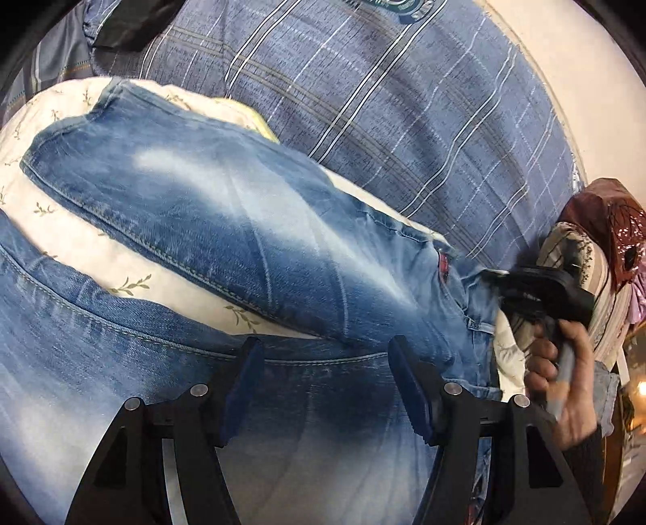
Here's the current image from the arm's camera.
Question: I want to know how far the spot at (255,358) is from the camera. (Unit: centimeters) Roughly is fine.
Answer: 10 cm

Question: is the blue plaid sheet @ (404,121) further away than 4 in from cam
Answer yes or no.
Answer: Yes

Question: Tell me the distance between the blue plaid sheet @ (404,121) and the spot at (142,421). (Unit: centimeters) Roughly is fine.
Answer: 30 cm

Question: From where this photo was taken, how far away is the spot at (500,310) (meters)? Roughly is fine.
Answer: 0.27 m

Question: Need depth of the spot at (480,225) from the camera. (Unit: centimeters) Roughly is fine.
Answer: 29 cm

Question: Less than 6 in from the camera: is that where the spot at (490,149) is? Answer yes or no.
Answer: No

